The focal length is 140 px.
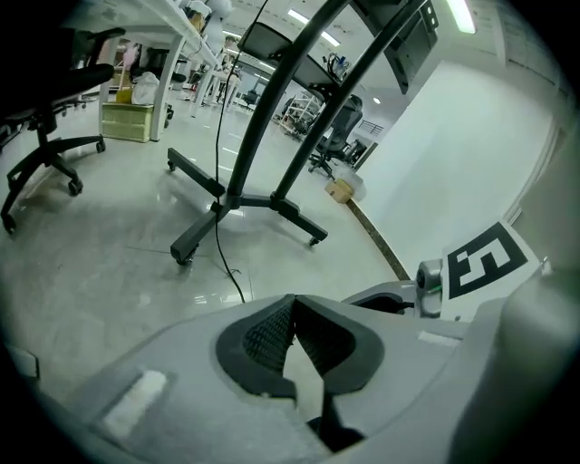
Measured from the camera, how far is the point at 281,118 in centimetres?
436.6

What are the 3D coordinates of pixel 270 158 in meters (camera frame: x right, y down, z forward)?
(-0.242, -0.778, 1.384)

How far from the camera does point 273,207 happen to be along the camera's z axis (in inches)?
22.49

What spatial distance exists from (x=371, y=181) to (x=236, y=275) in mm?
1583

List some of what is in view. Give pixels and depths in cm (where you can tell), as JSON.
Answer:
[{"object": "stand", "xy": [241, 198], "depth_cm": 45.2}, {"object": "cable", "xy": [217, 165]}, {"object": "office chair", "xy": [47, 119]}]

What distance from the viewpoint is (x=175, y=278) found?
0.927 feet

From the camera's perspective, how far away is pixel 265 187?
868 millimetres

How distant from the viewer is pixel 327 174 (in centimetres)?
214.8

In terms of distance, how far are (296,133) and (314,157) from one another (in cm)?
272.0

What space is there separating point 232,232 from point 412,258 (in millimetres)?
1375

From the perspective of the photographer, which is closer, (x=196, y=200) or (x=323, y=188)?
(x=196, y=200)

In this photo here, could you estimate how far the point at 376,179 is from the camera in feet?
4.311

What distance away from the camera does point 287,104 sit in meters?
4.098

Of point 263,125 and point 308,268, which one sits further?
point 308,268

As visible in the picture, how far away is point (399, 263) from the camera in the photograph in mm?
1031

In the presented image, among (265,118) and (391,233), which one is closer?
(265,118)

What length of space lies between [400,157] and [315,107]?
163.39 inches

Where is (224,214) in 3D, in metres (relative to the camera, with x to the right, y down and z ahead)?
(-0.218, -0.048, 0.408)
